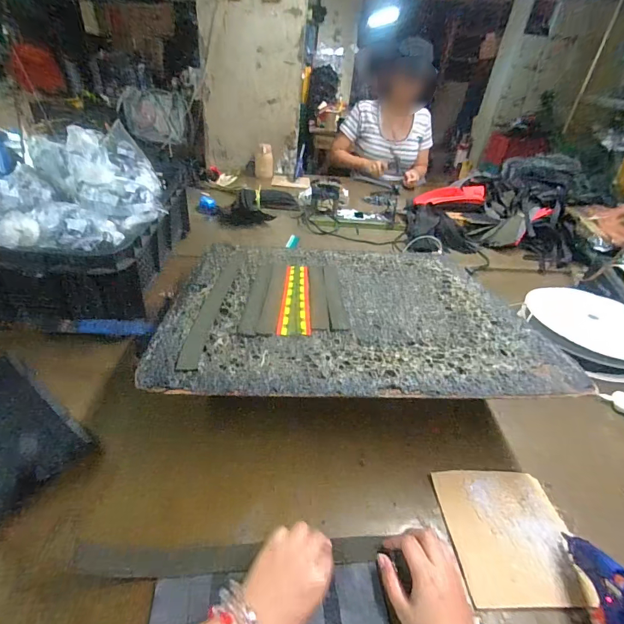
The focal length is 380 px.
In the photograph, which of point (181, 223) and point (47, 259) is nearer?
point (47, 259)

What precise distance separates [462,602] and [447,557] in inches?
1.57

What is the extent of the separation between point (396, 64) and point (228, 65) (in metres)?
0.736

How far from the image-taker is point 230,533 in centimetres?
46.0

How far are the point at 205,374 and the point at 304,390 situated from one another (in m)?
0.127

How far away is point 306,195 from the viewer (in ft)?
4.842

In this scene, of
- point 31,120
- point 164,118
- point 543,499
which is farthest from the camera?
point 164,118

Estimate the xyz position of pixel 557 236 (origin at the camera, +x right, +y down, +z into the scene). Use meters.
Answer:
(0.753, -0.234, 1.189)

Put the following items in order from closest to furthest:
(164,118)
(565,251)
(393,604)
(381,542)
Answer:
(393,604), (381,542), (565,251), (164,118)

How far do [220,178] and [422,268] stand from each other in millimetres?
1187

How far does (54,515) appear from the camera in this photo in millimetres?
456

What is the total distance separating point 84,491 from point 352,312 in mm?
455

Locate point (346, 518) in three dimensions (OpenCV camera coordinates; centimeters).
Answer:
(4.3, 26.6, 49.4)

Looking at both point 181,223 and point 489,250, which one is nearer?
point 181,223

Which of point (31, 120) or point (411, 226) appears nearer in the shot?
point (411, 226)

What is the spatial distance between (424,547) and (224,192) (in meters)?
1.320

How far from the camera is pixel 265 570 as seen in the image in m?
0.379

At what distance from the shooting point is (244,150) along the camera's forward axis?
178.1 centimetres

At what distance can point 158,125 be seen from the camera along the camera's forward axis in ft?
6.814

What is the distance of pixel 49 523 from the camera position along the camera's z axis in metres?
0.448

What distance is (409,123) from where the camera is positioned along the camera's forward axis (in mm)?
1823

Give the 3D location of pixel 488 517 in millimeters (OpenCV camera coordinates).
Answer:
(230, 269, 511)

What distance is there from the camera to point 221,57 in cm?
155.0
